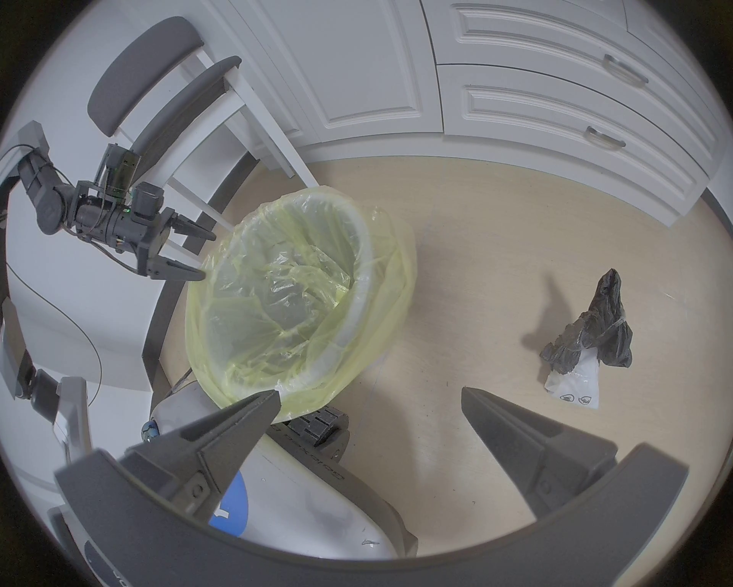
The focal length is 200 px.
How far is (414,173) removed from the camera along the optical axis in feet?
1.636

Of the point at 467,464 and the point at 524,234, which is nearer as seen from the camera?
the point at 467,464

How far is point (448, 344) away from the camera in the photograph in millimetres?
333

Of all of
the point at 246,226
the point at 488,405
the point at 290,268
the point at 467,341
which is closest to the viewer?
the point at 488,405

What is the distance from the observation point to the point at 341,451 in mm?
286

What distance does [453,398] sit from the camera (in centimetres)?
29.6

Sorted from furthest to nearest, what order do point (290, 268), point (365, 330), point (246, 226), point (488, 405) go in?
point (290, 268) → point (246, 226) → point (365, 330) → point (488, 405)

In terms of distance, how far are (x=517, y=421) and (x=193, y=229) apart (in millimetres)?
408

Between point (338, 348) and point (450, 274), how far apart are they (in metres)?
0.310

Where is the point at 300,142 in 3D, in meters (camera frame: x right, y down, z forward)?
(-0.239, -0.542, 0.589)

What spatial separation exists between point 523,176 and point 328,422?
69.0 cm

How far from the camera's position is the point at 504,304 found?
0.320 m

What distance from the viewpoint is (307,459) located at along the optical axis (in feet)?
0.502

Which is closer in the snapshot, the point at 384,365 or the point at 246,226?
the point at 246,226

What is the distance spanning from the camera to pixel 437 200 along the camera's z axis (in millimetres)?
443

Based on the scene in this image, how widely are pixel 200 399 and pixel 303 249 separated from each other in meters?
0.234

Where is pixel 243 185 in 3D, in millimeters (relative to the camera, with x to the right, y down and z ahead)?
(-652, -573, 868)

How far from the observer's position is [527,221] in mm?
351

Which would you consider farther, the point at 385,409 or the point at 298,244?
the point at 385,409

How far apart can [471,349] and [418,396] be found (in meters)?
0.123

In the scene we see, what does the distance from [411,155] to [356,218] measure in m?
0.526

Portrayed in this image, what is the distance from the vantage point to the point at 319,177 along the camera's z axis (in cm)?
63.4

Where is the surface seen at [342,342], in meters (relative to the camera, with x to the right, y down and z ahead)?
(-0.017, 0.036, 0.139)
